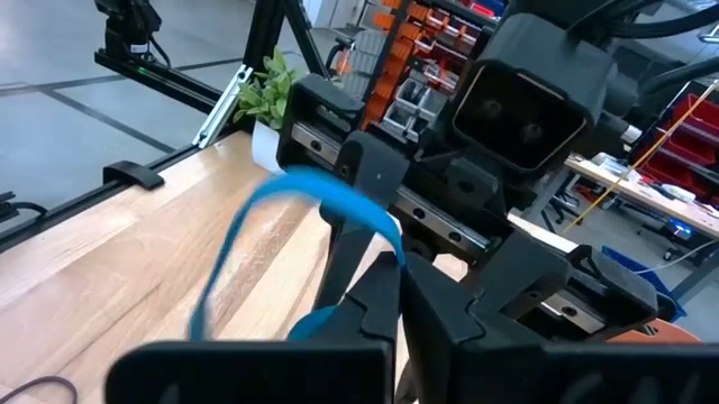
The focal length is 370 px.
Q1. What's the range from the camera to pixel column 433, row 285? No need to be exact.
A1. 3 in.

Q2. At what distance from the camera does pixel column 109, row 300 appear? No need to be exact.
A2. 11 in.

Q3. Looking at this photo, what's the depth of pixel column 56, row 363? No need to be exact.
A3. 9 in.

